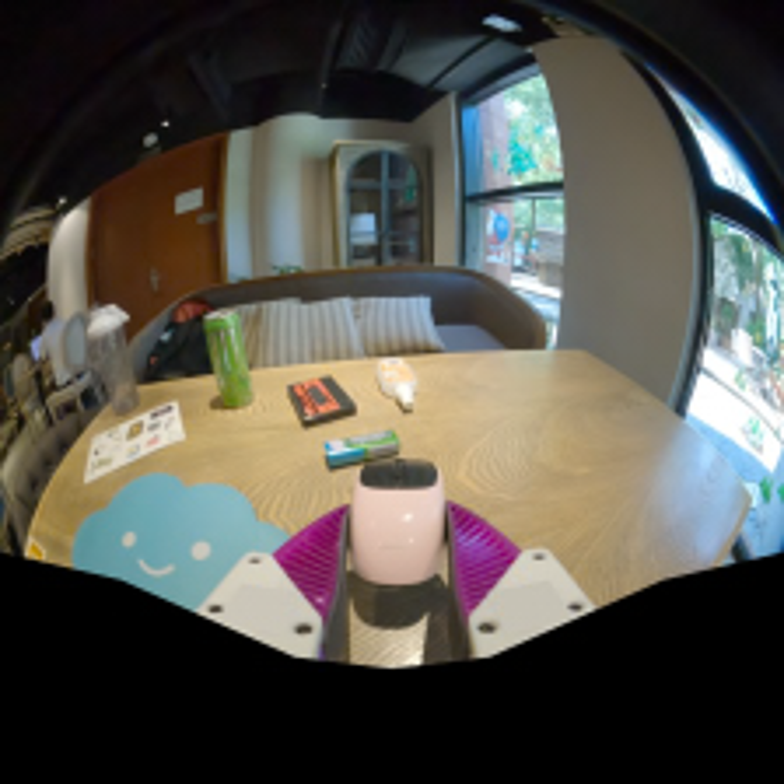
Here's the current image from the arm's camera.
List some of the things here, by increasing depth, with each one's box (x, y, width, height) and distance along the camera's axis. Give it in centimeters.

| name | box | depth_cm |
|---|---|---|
| green blue small box | [326, 430, 73, 39] | 34.6 |
| green can | [203, 308, 49, 102] | 39.7 |
| black red cassette tape | [287, 374, 70, 53] | 44.2 |
| white orange bottle | [378, 357, 38, 53] | 49.5 |
| black red backpack | [144, 298, 70, 84] | 111.0 |
| striped pillow | [262, 298, 102, 70] | 118.6 |
| striped pillow | [357, 298, 87, 59] | 125.0 |
| striped pillow | [234, 301, 39, 67] | 128.4 |
| gray sofa | [130, 266, 416, 116] | 148.6 |
| arched glass cabinet | [332, 140, 98, 126] | 219.0 |

